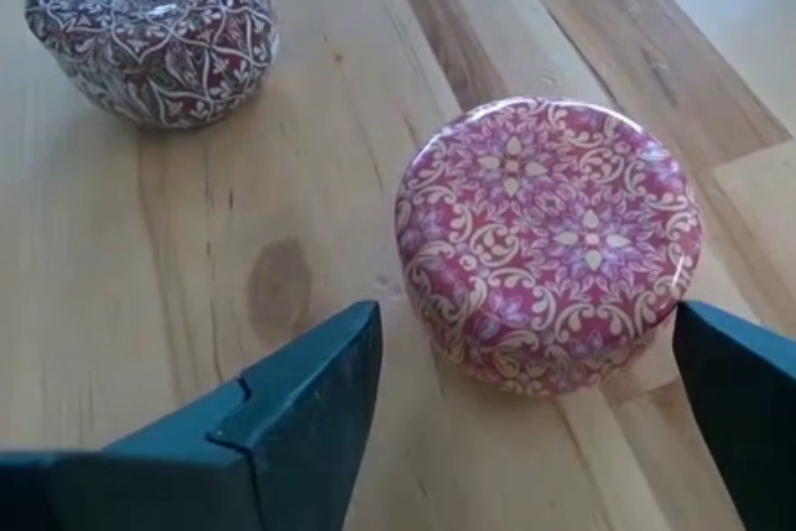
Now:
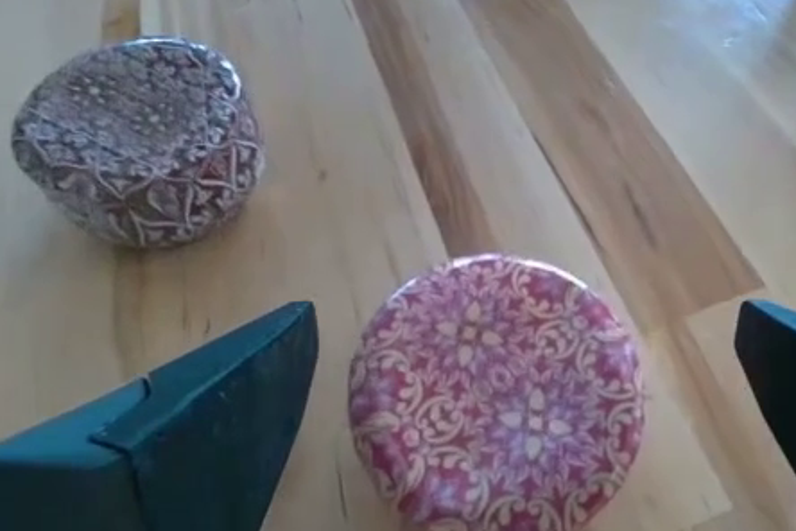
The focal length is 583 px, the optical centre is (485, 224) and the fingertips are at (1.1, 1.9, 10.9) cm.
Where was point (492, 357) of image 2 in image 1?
[538, 186]
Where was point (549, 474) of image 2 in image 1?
[614, 281]
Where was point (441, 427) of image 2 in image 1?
[497, 252]
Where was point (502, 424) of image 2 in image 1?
[559, 243]
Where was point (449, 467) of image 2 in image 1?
[510, 286]
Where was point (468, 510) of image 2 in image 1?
[537, 321]
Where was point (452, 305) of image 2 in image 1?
[492, 141]
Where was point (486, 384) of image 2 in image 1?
[537, 210]
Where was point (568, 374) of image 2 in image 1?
[618, 194]
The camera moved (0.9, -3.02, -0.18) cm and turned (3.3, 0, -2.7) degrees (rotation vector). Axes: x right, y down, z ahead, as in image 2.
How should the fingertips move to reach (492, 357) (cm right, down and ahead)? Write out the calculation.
In image 1: (538, 186)
Lens distortion: small
Without the rotation = (538, 186) rotated by (-3.3, 0, 2.7) degrees = (539, 222)
Shift in y = 222 - 357 = -135 px
Pixels from centre = 222 - 224 = -2 px
Depth = (focal length * move down - pixels from centre * move ahead) / shift = (583 * (-3.02) - (-2) * (-0.18)) / (-135) = (-1760.66 - 0.36) / (-135) = -1761.02 / (-135) = 13.0 cm
Right of the camera = (x - centre x) * depth / focal length = (492 - 485) * 13.0 / 583 = 0.2 cm
Down from the camera = (y - centre y) * depth / focal length = (357 - 224) * 13.0 / 583 = 3.0 cm
From the fingertips = (right, down, depth) - fingertips = (0.2, 3.0, 13.0) - (1.1, 1.9, 10.9) = (-0.9, 1.1, 2.1) cm
Would the fingertips close on that exact spot? no
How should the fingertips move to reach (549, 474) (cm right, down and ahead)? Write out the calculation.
In image 1: (614, 281)
Lens distortion: small
Without the rotation = (614, 281) rotated by (-3.3, 0, 2.7) degrees = (611, 321)
Shift in y = 321 - 474 = -153 px
Pixels from centre = 321 - 224 = 97 px
Depth = (focal length * move down - pixels from centre * move ahead) / shift = (583 * (-3.02) - 97 * (-0.18)) / (-153) = (-1760.66 - (-17.46)) / (-153) = -1743.2 / (-153) = 11.4 cm
Right of the camera = (x - centre x) * depth / focal length = (549 - 485) * 11.4 / 583 = 1.3 cm
Down from the camera = (y - centre y) * depth / focal length = (474 - 224) * 11.4 / 583 = 4.9 cm
From the fingertips = (right, down, depth) - fingertips = (1.3, 4.9, 11.4) - (1.1, 1.9, 10.9) = (0.2, 3.0, 0.5) cm
Would the fingertips close on that exact spot? no
